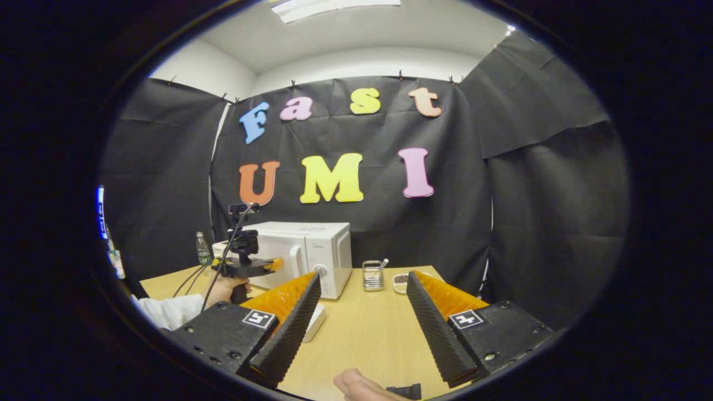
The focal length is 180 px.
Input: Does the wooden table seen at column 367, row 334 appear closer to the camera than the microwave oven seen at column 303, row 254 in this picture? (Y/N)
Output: Y
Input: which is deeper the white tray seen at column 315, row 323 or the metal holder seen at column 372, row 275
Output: The metal holder
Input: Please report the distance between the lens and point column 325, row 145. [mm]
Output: 1007 millimeters
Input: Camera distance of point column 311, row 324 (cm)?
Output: 31.5 centimeters
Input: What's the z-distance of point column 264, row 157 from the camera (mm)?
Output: 1015 millimeters
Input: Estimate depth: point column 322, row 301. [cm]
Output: 49.9 centimeters
